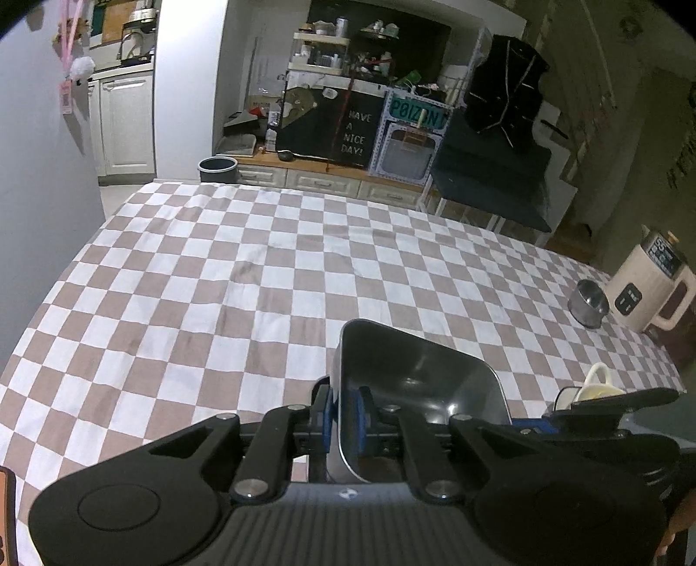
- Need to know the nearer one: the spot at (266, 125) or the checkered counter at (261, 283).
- The checkered counter at (261, 283) sits closer.
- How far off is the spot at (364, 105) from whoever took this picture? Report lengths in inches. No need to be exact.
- 65 inches or so.
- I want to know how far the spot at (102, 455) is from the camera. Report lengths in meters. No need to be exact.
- About 0.20 meters.
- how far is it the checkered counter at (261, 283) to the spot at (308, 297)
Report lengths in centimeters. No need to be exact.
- Best guess: 6 centimeters.
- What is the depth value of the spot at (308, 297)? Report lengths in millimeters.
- Approximately 378 millimeters.
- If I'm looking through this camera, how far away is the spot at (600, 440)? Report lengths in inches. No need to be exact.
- I'd say 5 inches.
